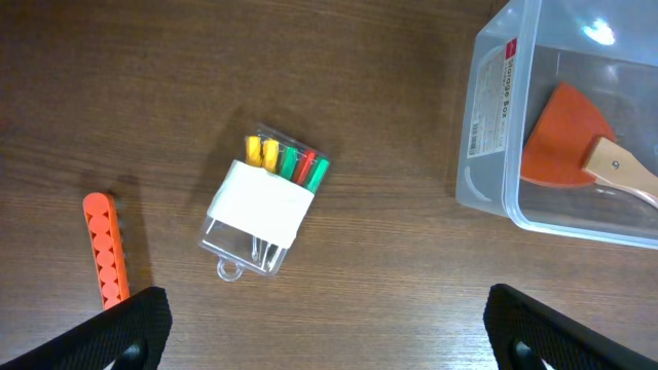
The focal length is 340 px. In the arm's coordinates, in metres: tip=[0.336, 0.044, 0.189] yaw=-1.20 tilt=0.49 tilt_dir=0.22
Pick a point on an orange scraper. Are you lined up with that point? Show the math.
Orange scraper: at (574, 158)
Where the gripper would land: (310, 230)
Error right in the image ≈ 0.243 m
Error up in the image ≈ 0.068 m
Image right, in the arm's axes = (cos(yaw), sin(yaw)) = (cos(-1.20), sin(-1.20)) = (0.362, -0.932)
Image up, in the arm's axes = (-sin(yaw), cos(yaw)) = (0.932, 0.362)
Move = error right × image right + error up × image up = 0.243 × (0.362, -0.932) + 0.068 × (0.932, 0.362) = (0.151, -0.202) m
New position = tip + move = (0.336, 0.044) + (0.151, -0.202) = (0.487, -0.158) m
Distance to move = √(0.151² + (-0.202)²) = 0.252 m
Lined up (within 0.02 m)? 0.252 ≥ 0.02, so no
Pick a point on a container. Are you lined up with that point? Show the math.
Container: at (265, 193)
Where the gripper would land: (310, 230)
Error right in the image ≈ -0.036 m
Error up in the image ≈ 0.032 m
Image right, in the arm's axes = (cos(yaw), sin(yaw)) = (cos(-1.20), sin(-1.20)) = (0.362, -0.932)
Image up, in the arm's axes = (-sin(yaw), cos(yaw)) = (0.932, 0.362)
Move = error right × image right + error up × image up = -0.036 × (0.362, -0.932) + 0.032 × (0.932, 0.362) = (0.017, 0.045) m
New position = tip + move = (0.336, 0.044) + (0.017, 0.045) = (0.353, 0.089) m
Distance to move = √(0.017² + 0.045²) = 0.048 m
Lined up (within 0.02 m)? 0.048 ≥ 0.02, so no
